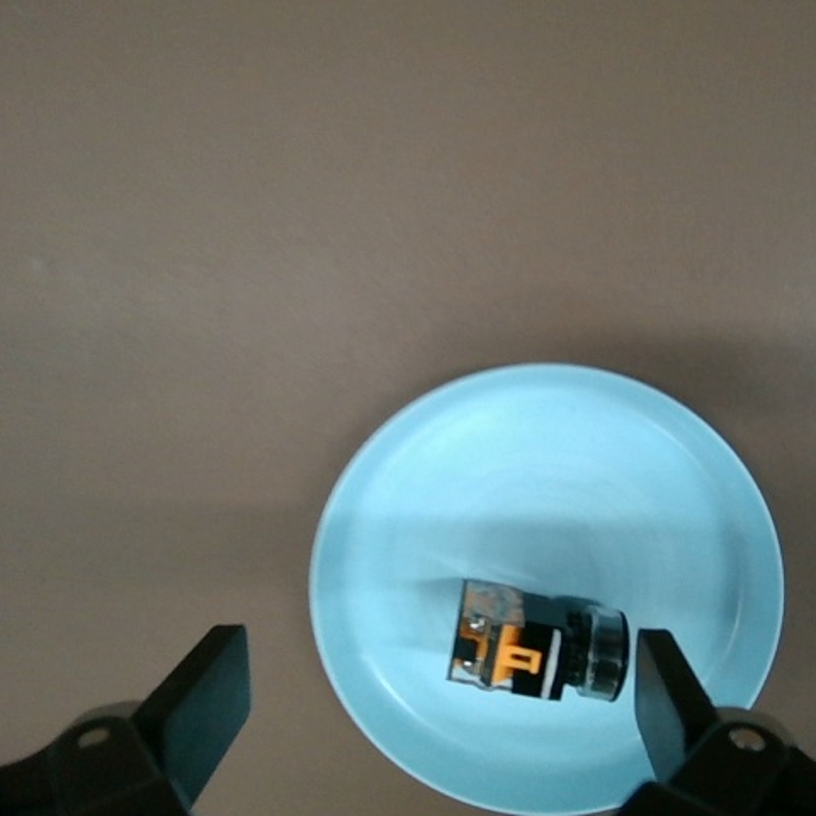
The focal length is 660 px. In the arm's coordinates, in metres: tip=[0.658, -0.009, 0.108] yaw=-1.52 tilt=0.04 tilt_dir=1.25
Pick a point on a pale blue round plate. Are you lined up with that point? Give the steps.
Pale blue round plate: at (444, 510)
Where the gripper would land: (467, 545)
Gap right in the image ≈ -0.009 m
Gap up in the image ≈ 0.014 m
Image right, in the arm's axes = (cos(yaw), sin(yaw)) = (cos(-1.52), sin(-1.52)) = (0.051, -0.999)
Image up, in the arm's axes = (-sin(yaw), cos(yaw)) = (0.999, 0.051)
Move = gap right * image right + gap up * image up = -0.009 * (0.051, -0.999) + 0.014 * (0.999, 0.051) = (0.014, 0.010) m
Target = tip + move = (0.658, -0.009) + (0.014, 0.010) = (0.672, 0.001) m
Length of the move = sqrt(0.014^2 + 0.010^2) = 0.017 m
Lined up (within 0.02 m)? 0.017 < 0.02, so yes
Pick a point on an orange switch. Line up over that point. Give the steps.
Orange switch: at (538, 643)
Where the gripper would land: (467, 545)
Gap right in the image ≈ 0.028 m
Gap up in the image ≈ -0.029 m
Image right, in the arm's axes = (cos(yaw), sin(yaw)) = (cos(-1.52), sin(-1.52)) = (0.051, -0.999)
Image up, in the arm's axes = (-sin(yaw), cos(yaw)) = (0.999, 0.051)
Move = gap right * image right + gap up * image up = 0.028 * (0.051, -0.999) + (-0.029) * (0.999, 0.051) = (-0.028, -0.029) m
Target = tip + move = (0.658, -0.009) + (-0.028, -0.029) = (0.630, -0.038) m
Length of the move = sqrt((-0.028)^2 + (-0.029)^2) = 0.040 m
Lined up already (within 0.02 m)? 0.040 >= 0.02, so no
